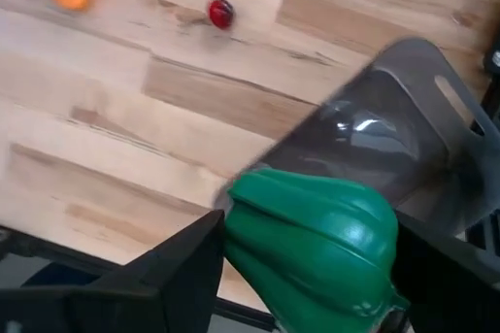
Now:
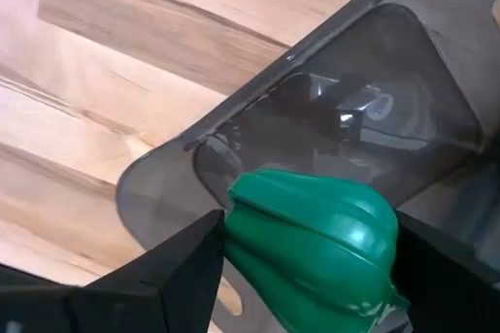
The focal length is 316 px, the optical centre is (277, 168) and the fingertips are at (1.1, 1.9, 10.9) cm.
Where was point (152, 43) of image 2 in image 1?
[219, 106]
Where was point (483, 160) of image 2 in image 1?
[451, 173]
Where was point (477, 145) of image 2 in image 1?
[445, 163]
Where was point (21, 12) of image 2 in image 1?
[131, 90]
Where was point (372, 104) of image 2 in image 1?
[375, 134]
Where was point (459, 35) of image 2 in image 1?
[425, 89]
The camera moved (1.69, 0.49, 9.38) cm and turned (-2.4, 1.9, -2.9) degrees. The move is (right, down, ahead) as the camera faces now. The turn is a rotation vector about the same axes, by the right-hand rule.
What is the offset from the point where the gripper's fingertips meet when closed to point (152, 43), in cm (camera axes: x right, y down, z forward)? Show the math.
Same point in image 1: (219, 106)
Lens distortion: small
With the camera's turn undone = (219, 106) rotated by (2.4, -1.9, 2.9) degrees = (211, 88)
Parallax in x = 211 − 152 = 59 px
Pixels from centre = 211 − 277 = -66 px
Depth = (focal length × move right − pixels from centre × move ahead) / parallax = (316 × 1.69 − (-66) × 9.38) / 59 = (534.04 − (-619.08)) / 59 = 1153.12 / 59 = 19.5 cm
Right of the camera = (x − centre x) × depth / focal length = (152 − 277) × 19.5 / 316 = -7.7 cm
Down from the camera = (y − centre y) × depth / focal length = (43 − 168) × 19.5 / 316 = -7.7 cm
Offset = (right, down, depth) − fingertips = (-7.7, -7.7, 19.5) − (1.1, 1.9, 10.9) = (-8.8, -9.6, 8.6) cm
Would closing now pinch that exact spot? no
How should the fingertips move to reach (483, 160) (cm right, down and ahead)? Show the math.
Same point in image 1: (451, 173)
Lens distortion: small
With the camera's turn undone = (451, 173) rotated by (2.4, -1.9, 2.9) degrees = (437, 168)
Parallax in x = 437 − 483 = -46 px
Pixels from centre = 437 − 277 = 160 px
Depth = (focal length × move right − pixels from centre × move ahead) / parallax = (316 × 1.69 − 160 × 9.38) / (-46) = (534.04 − 1500.8) / (-46) = -966.76 / (-46) = 21.0 cm
Right of the camera = (x − centre x) × depth / focal length = (483 − 277) × 21.0 / 316 = 13.7 cm
Down from the camera = (y − centre y) × depth / focal length = (160 − 168) × 21.0 / 316 = -0.5 cm
Offset = (right, down, depth) − fingertips = (13.7, -0.5, 21.0) − (1.1, 1.9, 10.9) = (12.6, -2.4, 10.1) cm
Would closing now pinch that exact spot? no
